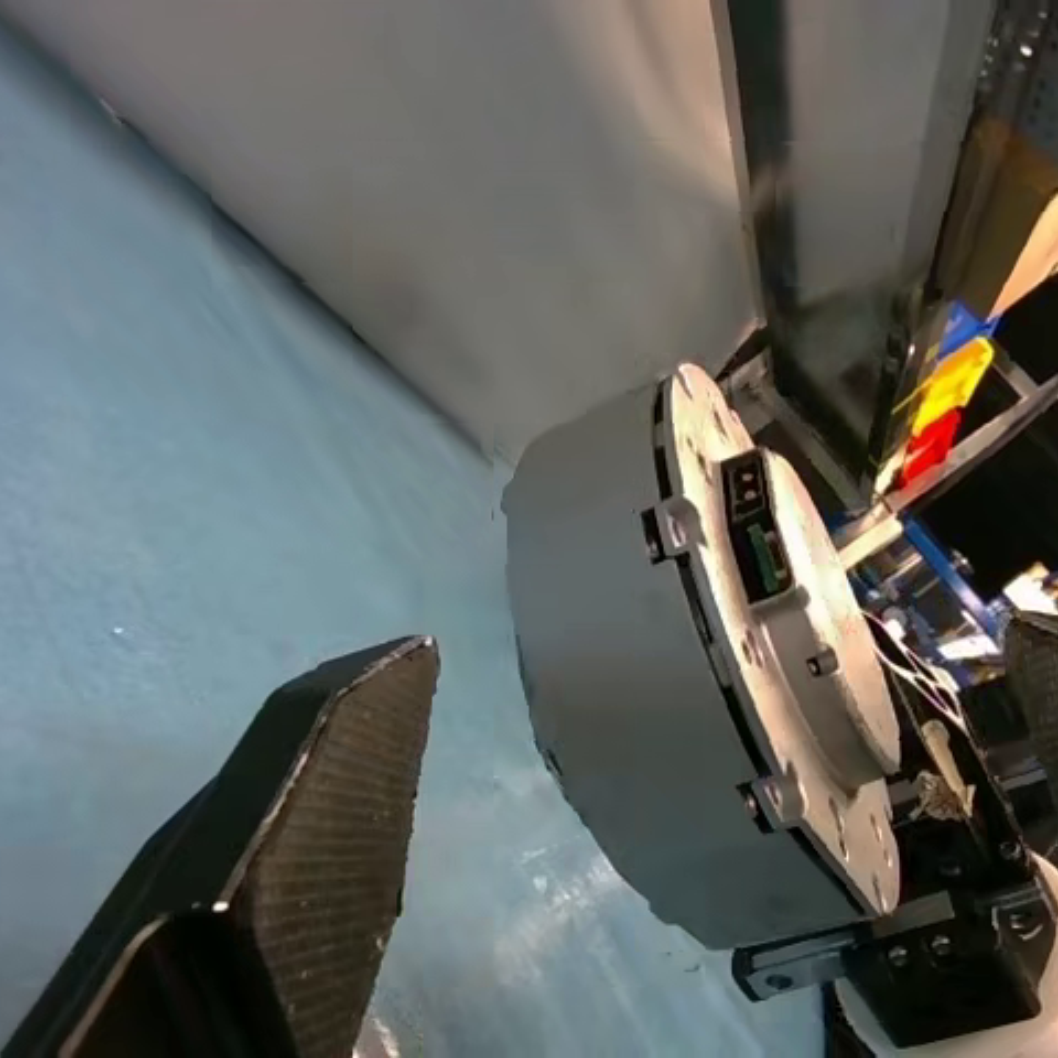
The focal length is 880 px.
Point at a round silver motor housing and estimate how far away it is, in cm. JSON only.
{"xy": [715, 728], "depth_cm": 10.1}
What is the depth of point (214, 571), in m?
0.260
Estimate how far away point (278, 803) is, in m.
0.067
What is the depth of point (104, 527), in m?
0.226
